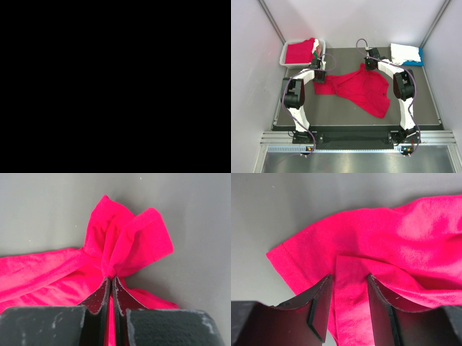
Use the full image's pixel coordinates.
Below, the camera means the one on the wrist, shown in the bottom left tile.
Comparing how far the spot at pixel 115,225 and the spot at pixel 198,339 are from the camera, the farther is the spot at pixel 115,225.
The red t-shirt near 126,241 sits 148 millimetres from the camera.
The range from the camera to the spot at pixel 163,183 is 152 millimetres.
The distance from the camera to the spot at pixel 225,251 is 154 millimetres.
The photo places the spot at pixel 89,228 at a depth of 168 millimetres.
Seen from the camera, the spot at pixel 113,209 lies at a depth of 158 millimetres.
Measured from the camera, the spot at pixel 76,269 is 189 millimetres away.
